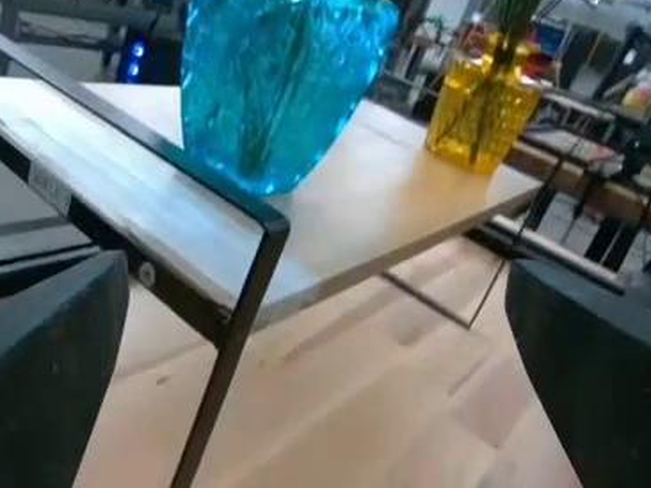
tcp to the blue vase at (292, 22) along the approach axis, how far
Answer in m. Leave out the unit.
0.129
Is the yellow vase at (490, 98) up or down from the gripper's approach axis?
down
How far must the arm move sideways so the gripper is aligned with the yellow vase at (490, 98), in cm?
14.6 to the right
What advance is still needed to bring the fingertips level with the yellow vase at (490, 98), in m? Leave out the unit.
0.322
